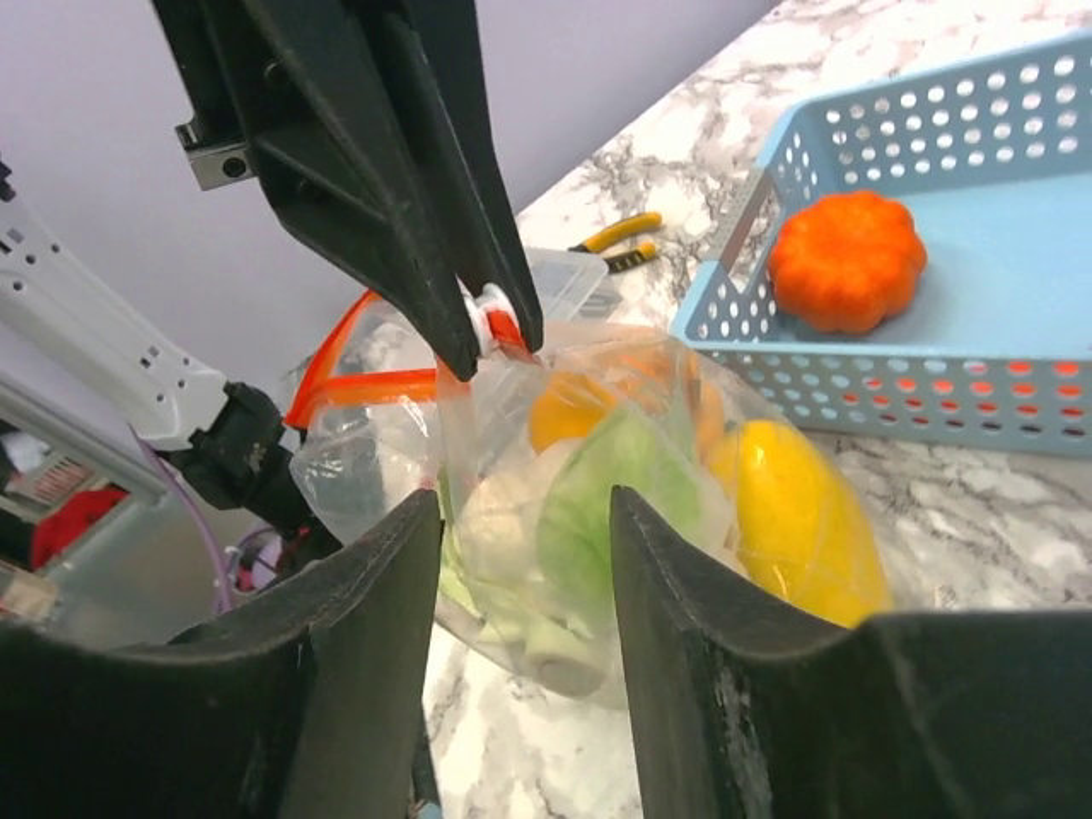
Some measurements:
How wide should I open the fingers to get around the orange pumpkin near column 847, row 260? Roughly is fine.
0.08 m
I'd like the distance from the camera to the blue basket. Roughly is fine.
0.39 m
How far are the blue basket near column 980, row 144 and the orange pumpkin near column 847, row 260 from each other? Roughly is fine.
0.12 m
